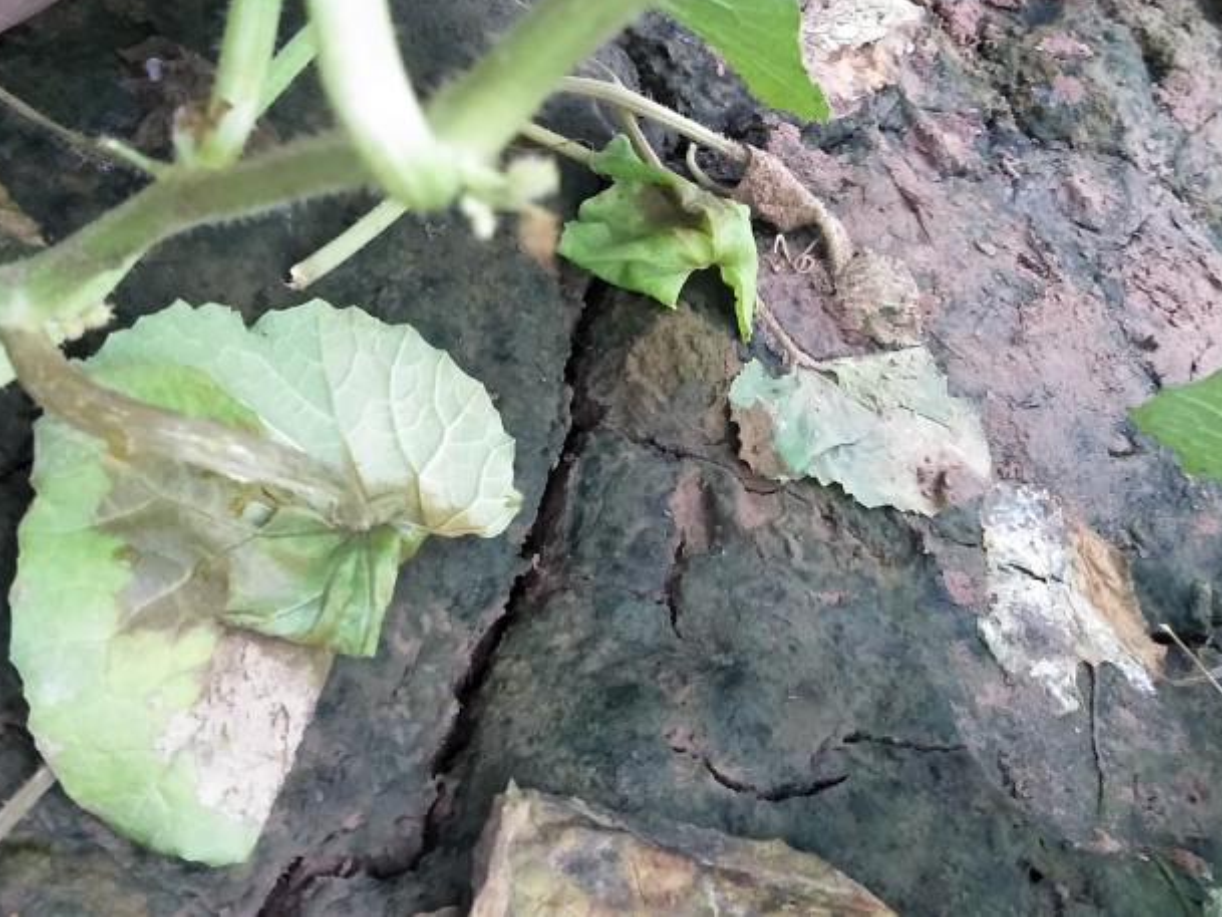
(1) Along the viewing direction, how far away is the green leaf near column 233, row 560 (meters)? Leave out the unit.
Solution: 0.298
